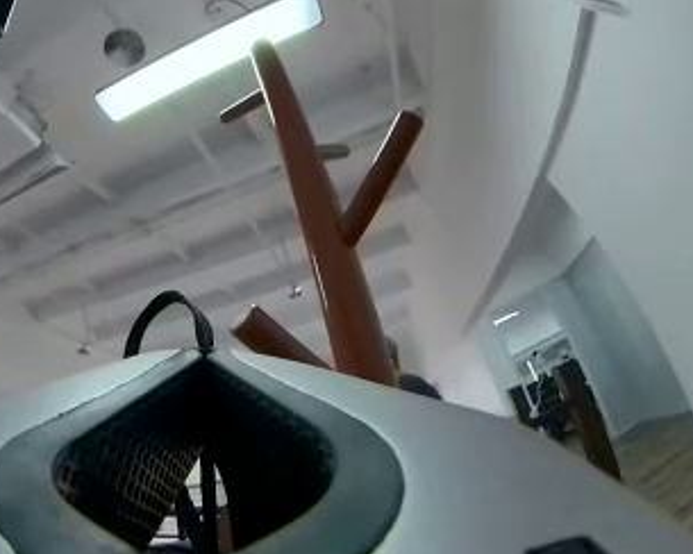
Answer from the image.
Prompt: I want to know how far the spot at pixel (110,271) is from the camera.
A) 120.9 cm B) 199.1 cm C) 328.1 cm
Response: C

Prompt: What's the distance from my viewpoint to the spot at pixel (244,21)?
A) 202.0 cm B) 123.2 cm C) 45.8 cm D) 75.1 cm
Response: B

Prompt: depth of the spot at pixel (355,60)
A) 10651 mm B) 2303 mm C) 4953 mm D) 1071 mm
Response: B

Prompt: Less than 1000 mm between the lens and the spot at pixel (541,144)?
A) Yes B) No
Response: B

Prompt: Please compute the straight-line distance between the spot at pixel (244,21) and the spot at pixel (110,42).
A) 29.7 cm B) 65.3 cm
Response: B

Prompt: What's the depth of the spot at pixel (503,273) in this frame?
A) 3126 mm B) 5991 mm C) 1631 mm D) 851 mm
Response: A

